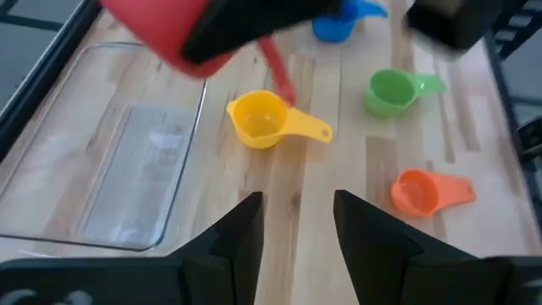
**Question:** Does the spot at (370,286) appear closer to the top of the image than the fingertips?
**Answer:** No.

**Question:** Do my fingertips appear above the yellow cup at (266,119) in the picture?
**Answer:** No.

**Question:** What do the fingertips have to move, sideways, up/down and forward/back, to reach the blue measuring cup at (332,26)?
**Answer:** 3.5 inches right, 4.1 inches up and 16.6 inches forward, relative to the hand.

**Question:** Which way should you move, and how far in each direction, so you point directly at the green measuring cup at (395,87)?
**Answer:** Approximately 7.2 inches right and 0.3 inches up.

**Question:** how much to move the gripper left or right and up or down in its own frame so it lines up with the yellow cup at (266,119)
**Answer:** The alignment correction needed for the yellow cup at (266,119) in the gripper frame is 0.9 inches left and 1.3 inches down.

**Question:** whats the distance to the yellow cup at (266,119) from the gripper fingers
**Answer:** approx 12.0 inches

